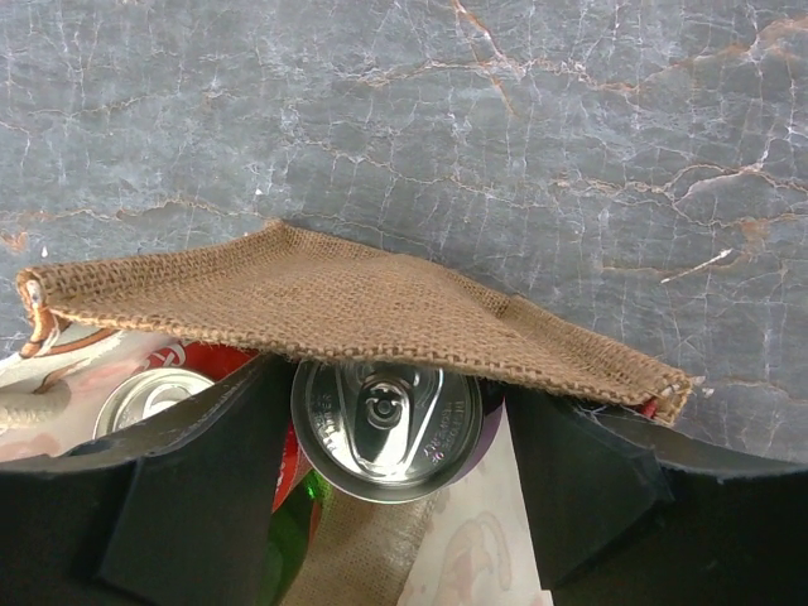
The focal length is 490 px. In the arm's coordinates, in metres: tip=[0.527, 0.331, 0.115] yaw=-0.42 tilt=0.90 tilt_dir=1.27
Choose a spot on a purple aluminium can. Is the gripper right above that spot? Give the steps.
Purple aluminium can: at (392, 432)
Spot straight below the gripper: (397, 360)
Error right in the image: about 0.000 m
Error up in the image: about -0.020 m
Image right, in the arm's axes = (cos(yaw), sin(yaw)) = (cos(-0.42), sin(-0.42)) = (0.913, -0.408)
Image up, in the arm's axes = (-sin(yaw), cos(yaw)) = (0.408, 0.913)
Move = error right * image right + error up * image up = 0.000 * (0.913, -0.408) + (-0.020) * (0.408, 0.913) = (-0.008, -0.018) m
Target = tip + move = (0.527, 0.331) + (-0.008, -0.018) = (0.519, 0.313) m
Length of the move = sqrt((-0.008)^2 + (-0.018)^2) = 0.01970 m
Lined up (within 0.02 m)? 0.01970 < 0.02, so yes
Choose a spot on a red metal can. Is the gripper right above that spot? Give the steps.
Red metal can: at (211, 360)
Spot straight below the gripper: (397, 360)
Error right in the image: about -0.060 m
Error up in the image: about -0.001 m
Image right, in the arm's axes = (cos(yaw), sin(yaw)) = (cos(-0.42), sin(-0.42)) = (0.913, -0.408)
Image up, in the arm's axes = (-sin(yaw), cos(yaw)) = (0.408, 0.913)
Move = error right * image right + error up * image up = -0.060 * (0.913, -0.408) + (-0.001) * (0.408, 0.913) = (-0.055, 0.024) m
Target = tip + move = (0.527, 0.331) + (-0.055, 0.024) = (0.472, 0.355) m
Length of the move = sqrt((-0.055)^2 + 0.024^2) = 0.060 m
Lined up (within 0.02 m)? 0.060 >= 0.02, so no
